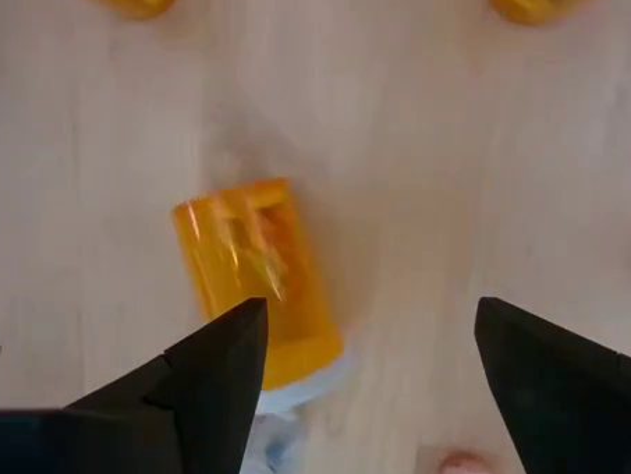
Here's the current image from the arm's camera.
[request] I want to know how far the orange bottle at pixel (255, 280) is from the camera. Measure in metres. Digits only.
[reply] 0.136
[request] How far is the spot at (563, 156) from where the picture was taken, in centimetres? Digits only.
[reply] 15.4
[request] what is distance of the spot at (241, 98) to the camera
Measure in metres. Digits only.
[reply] 0.158
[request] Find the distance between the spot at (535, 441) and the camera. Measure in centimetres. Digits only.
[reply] 8.0
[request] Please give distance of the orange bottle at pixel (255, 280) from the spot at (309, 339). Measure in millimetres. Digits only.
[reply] 26
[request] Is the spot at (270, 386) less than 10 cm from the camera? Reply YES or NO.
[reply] NO.
